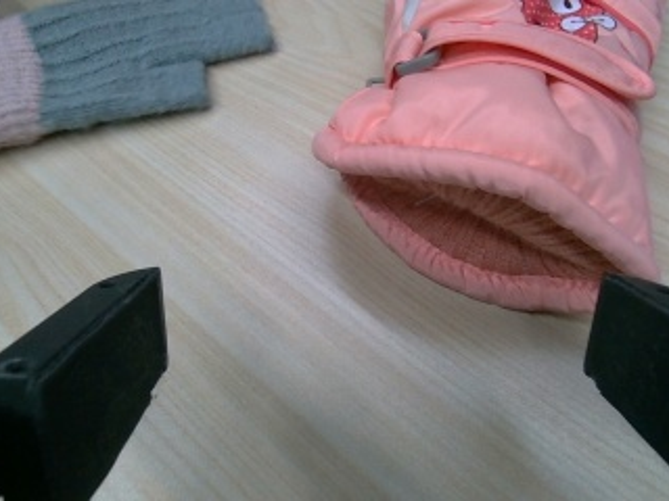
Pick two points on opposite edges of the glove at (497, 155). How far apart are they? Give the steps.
Physical size ≈ 8.5 cm
Edge pixels: (316, 155), (640, 155)
Size in pixels = 640 - 316 = 324 px
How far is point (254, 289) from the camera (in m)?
0.145
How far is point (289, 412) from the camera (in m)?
0.125
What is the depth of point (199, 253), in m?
0.153
